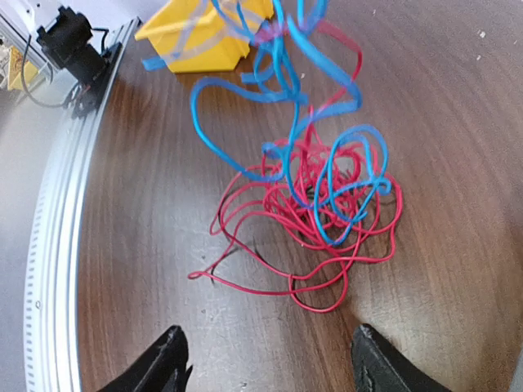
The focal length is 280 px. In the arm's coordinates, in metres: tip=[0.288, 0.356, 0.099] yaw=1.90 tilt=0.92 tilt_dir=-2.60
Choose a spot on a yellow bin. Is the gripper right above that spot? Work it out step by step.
Yellow bin: pixel (211, 49)
Where the gripper would land: (306, 334)
Offset right in the image: about -0.074 m
Offset up in the image: about 0.276 m
Image right, in the arm's axes = (cos(yaw), sin(yaw)) = (cos(1.90), sin(1.90)) = (-0.323, 0.946)
Image up, in the arm's axes = (-sin(yaw), cos(yaw)) = (-0.946, -0.323)
Move = offset right * image right + offset up * image up = -0.074 * (-0.323, 0.946) + 0.276 * (-0.946, -0.323) = (-0.237, -0.159) m
New position = tip + move = (0.288, 0.356) + (-0.237, -0.159) = (0.051, 0.197) m
Distance to move = sqrt((-0.237)^2 + (-0.159)^2) = 0.285 m
Lined up (within 0.02 m)? 0.285 >= 0.02, so no
